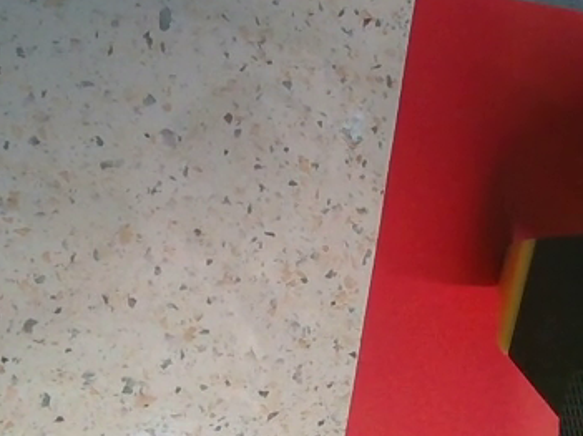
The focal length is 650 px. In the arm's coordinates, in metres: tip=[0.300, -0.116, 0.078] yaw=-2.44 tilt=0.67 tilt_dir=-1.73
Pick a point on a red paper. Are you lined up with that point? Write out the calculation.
Red paper: at (538, 128)
Where the gripper would land if lowered vertically: (103, 290)
Error right in the image ≈ 0.152 m
Error up in the image ≈ 0.037 m
Image right, in the arm's axes = (cos(yaw), sin(yaw)) = (cos(-2.44), sin(-2.44)) = (-0.764, -0.645)
Image up, in the arm's axes = (-sin(yaw), cos(yaw)) = (0.645, -0.764)
Move = error right · image right + error up · image up = 0.152 · (-0.764, -0.645) + 0.037 · (0.645, -0.764) = (-0.092, -0.126) m
New position = tip + move = (0.300, -0.116) + (-0.092, -0.126) = (0.208, -0.242) m
Length of the move = √((-0.092)² + (-0.126)²) = 0.156 m
Lined up (within 0.02 m)? 0.156 ≥ 0.02, so no
